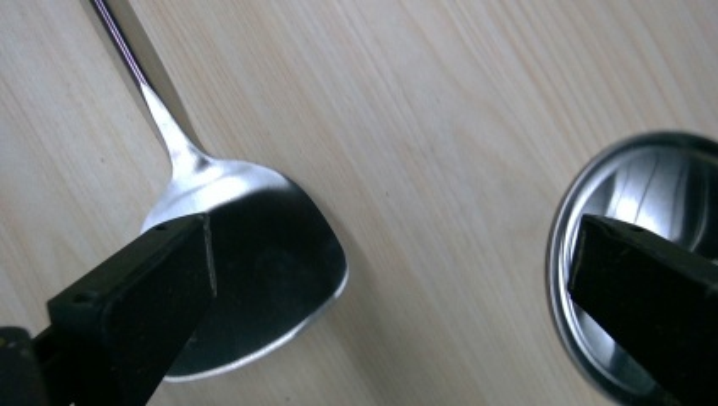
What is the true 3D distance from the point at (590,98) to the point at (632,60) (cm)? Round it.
3 cm

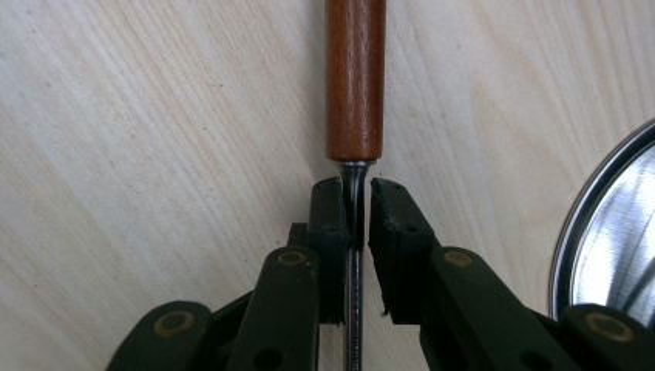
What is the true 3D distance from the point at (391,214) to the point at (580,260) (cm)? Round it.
11 cm

